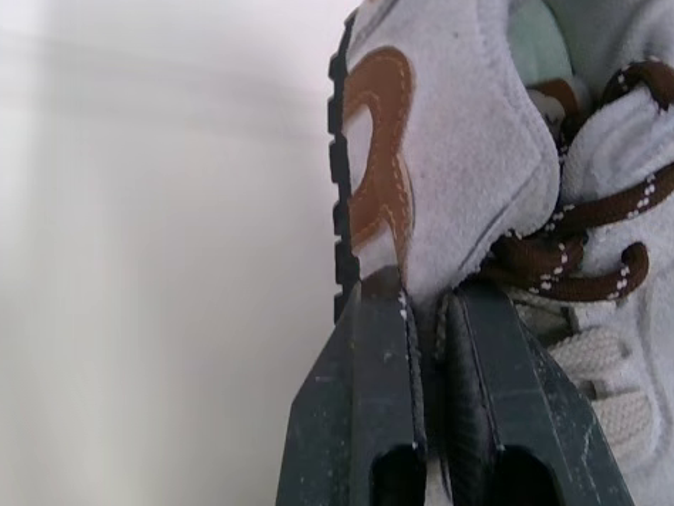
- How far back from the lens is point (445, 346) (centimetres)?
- 8.3 cm
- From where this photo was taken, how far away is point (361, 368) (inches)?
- 2.7 in
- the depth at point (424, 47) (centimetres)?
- 8.6 cm
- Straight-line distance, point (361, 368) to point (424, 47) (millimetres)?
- 50 mm
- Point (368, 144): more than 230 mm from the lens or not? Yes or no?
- No
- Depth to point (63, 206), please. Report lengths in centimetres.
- 14.5 cm
